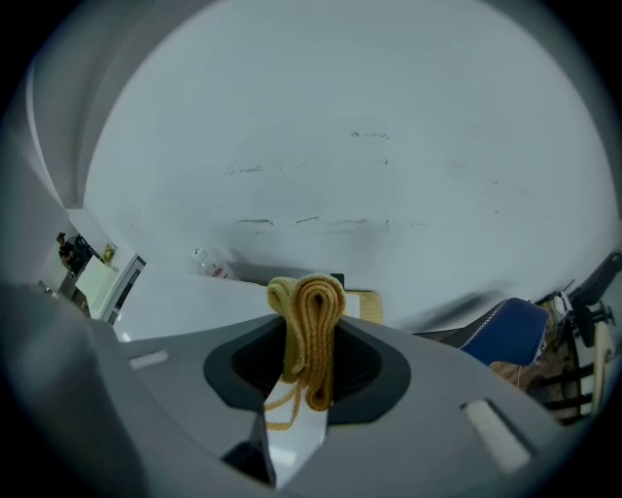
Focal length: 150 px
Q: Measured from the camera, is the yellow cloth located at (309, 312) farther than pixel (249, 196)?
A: no
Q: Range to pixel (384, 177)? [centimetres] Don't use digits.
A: seventeen centimetres
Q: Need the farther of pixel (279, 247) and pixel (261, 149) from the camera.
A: pixel (279, 247)
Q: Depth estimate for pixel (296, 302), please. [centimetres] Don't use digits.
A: eight centimetres
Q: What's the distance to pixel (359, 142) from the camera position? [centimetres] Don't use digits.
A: fifteen centimetres
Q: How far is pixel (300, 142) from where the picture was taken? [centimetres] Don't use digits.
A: sixteen centimetres
